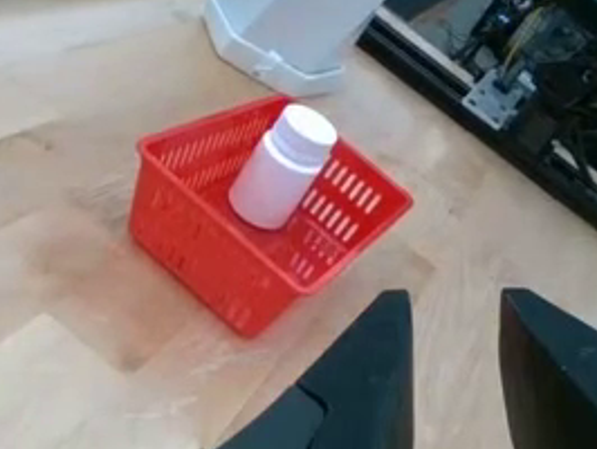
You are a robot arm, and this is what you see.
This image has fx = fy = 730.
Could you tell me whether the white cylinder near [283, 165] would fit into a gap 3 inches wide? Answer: Yes.
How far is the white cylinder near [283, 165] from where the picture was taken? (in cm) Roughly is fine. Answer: 42 centimetres.
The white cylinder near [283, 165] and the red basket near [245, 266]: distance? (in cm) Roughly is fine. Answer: 8 centimetres.
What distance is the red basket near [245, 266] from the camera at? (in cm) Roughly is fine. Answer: 35 centimetres.
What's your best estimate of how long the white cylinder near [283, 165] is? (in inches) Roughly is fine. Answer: 3 inches.
